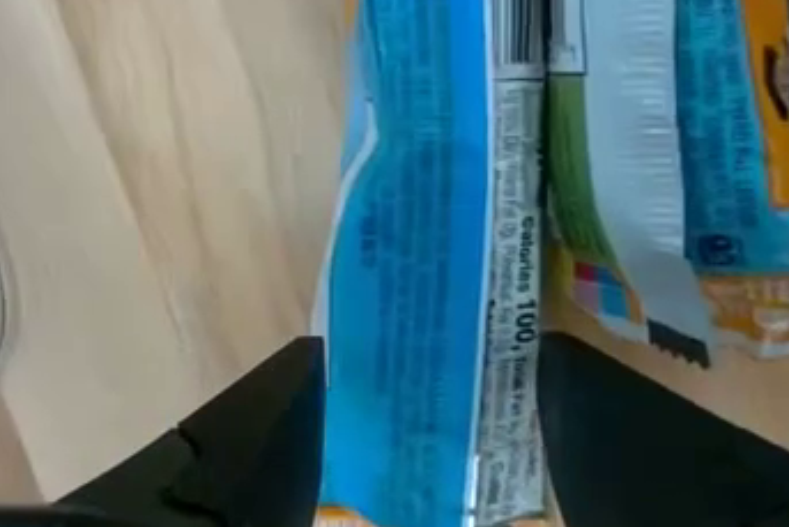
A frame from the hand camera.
Query: Give the straight-line distance between the blue granola bar at <419, 166> and the tool tip.
Result: approximately 3.1 cm
